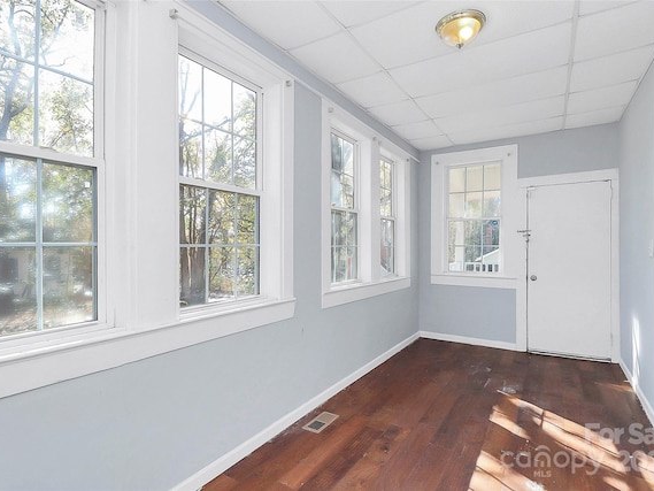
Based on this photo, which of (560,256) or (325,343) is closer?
(325,343)

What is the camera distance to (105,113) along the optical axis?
1646mm

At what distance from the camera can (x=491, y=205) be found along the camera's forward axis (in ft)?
14.9

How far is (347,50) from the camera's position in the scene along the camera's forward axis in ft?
8.08

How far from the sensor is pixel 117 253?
1.65 m

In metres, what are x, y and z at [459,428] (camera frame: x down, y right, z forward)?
(1.30, 0.94, 2.52)

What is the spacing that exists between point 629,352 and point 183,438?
3940 millimetres

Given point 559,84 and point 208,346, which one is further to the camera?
point 559,84

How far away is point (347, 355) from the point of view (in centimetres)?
329

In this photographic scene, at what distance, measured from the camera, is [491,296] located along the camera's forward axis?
4.48 meters

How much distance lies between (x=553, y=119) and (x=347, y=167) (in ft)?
7.36

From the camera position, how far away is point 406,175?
4570 mm

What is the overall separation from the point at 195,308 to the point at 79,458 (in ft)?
2.64

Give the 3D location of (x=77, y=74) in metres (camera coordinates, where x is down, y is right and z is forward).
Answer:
(-0.75, -1.09, 1.58)

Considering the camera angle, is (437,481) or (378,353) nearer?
(437,481)

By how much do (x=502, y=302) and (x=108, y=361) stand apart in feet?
13.9

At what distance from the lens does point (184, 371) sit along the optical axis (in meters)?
1.87

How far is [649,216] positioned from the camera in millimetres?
2612

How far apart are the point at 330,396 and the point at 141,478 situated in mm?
1617

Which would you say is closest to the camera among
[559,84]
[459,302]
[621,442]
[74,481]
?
[74,481]

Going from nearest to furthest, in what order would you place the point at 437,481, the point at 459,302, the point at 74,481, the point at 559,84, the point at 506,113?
the point at 74,481 → the point at 437,481 → the point at 559,84 → the point at 506,113 → the point at 459,302

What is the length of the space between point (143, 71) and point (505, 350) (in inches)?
180

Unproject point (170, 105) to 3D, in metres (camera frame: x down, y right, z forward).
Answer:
(-0.70, -0.78, 1.81)
